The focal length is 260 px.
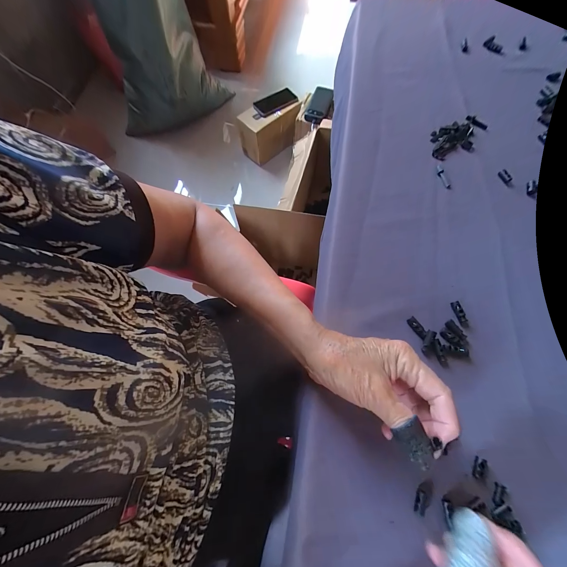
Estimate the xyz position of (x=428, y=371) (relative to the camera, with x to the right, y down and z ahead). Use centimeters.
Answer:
(11.9, 7.2, 20.9)

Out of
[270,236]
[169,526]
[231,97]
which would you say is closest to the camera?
[169,526]

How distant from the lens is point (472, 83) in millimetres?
439

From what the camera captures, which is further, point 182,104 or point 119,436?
point 182,104

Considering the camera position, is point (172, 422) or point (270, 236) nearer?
point (172, 422)

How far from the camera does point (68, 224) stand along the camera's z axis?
6.58 inches

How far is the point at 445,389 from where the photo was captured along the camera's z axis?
20.1cm

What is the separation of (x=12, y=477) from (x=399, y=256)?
1.195ft

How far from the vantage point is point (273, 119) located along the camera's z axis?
97.4 cm

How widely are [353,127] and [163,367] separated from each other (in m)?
0.46

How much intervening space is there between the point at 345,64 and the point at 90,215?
65.2 cm

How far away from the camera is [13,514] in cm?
12.0

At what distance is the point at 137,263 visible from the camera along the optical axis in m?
0.23

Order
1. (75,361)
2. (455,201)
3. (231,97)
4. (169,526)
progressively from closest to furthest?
(75,361)
(169,526)
(455,201)
(231,97)

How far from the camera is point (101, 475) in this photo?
6.03 inches

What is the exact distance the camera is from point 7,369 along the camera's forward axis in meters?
0.12

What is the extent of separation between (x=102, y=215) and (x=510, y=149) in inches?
20.99

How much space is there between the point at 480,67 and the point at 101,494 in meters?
0.76

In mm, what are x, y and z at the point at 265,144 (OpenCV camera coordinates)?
(-73, -564, 1034)

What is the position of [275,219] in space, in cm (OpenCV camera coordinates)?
(-2.1, -16.5, 66.1)

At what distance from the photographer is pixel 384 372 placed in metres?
0.20

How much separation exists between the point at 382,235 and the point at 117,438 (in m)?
0.33

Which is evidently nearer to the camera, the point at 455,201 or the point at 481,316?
the point at 481,316
